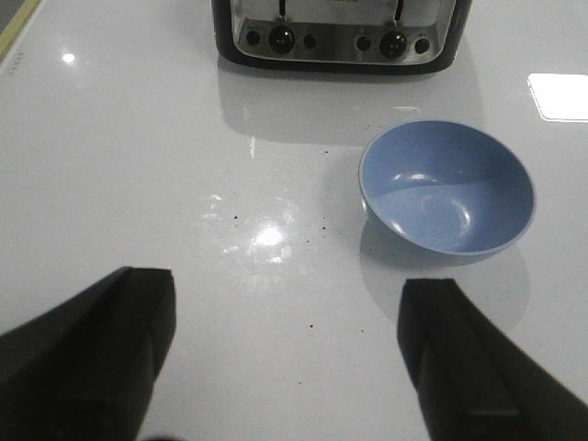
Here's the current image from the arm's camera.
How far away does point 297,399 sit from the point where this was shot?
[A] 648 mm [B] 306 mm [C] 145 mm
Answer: B
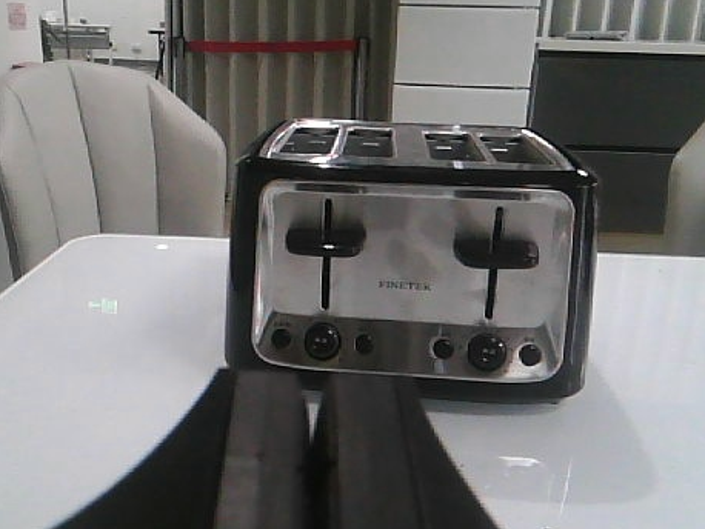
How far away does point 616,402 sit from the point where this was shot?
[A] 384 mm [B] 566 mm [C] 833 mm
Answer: B
